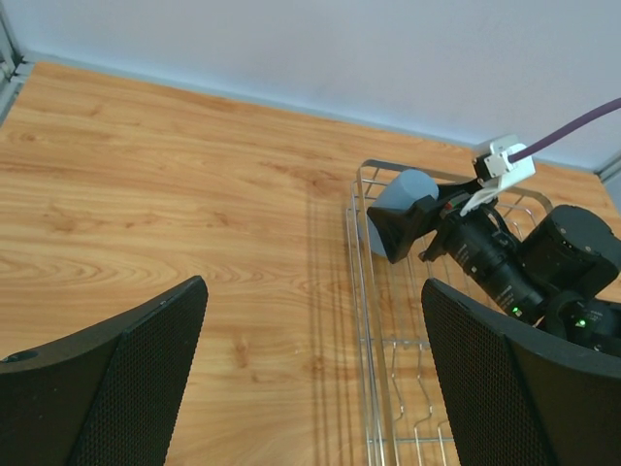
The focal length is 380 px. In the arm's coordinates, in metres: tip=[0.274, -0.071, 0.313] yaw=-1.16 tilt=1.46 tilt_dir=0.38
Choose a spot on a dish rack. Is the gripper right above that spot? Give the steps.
Dish rack: at (404, 412)
Going straight down, the gripper lands at: (234, 411)
Offset right in the picture ≈ 0.196 m
Offset up in the picture ≈ 0.010 m
Picture right, in the arm's axes = (cos(yaw), sin(yaw)) = (cos(-1.16), sin(-1.16)) = (0.399, -0.917)
Picture up, in the arm's axes = (-sin(yaw), cos(yaw)) = (0.917, 0.399)
Move = offset right × picture right + offset up × picture up = 0.196 × (0.399, -0.917) + 0.010 × (0.917, 0.399) = (0.087, -0.176) m
Target = tip + move = (0.274, -0.071) + (0.087, -0.176) = (0.361, -0.247) m
Length of the move = √(0.087² + (-0.176)²) = 0.196 m
Lined up (within 0.02 m)? 0.196 ≥ 0.02, so no
